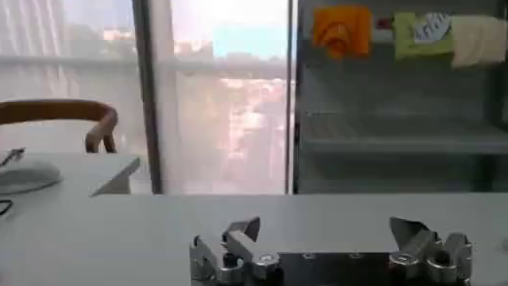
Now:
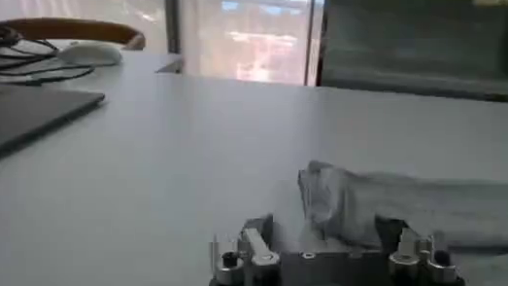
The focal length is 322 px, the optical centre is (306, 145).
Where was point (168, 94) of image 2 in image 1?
[95, 241]
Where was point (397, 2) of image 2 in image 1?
[375, 62]
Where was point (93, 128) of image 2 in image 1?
out of view
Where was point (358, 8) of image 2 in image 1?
[337, 70]
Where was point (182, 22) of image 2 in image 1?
[158, 94]
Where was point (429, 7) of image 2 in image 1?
[408, 65]
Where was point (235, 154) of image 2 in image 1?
out of view
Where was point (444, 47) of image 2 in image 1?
[428, 102]
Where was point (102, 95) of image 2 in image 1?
out of view
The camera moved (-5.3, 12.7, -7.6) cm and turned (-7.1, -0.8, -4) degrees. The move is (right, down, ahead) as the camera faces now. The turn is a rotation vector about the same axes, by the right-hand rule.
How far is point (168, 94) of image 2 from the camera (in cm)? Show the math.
In image 1: (95, 241)
Lens distortion: small
Corrected for the turn = (95, 241) rotated by (7.1, 0.8, 4) degrees = (102, 184)
Parallax in y = 184 - 94 = 90 px
Pixels from centre = 184 - 145 = 39 px
Depth = (focal length * move down - pixels from centre * move ahead) / parallax = (322 * 12.7 - 39 * (-7.6)) / 90 = (4089.4 - (-296.4)) / 90 = 4385.8 / 90 = 48.7 cm
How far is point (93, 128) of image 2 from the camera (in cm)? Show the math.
In image 1: out of view, so can't triangulate
Depth ≈ 34.2 cm
